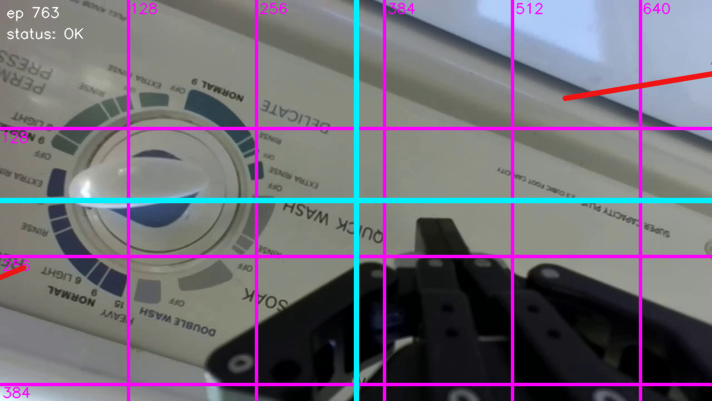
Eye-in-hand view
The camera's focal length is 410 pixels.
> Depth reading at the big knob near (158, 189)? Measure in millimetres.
Around 147 mm.
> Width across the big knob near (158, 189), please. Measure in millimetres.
Something like 18 mm.
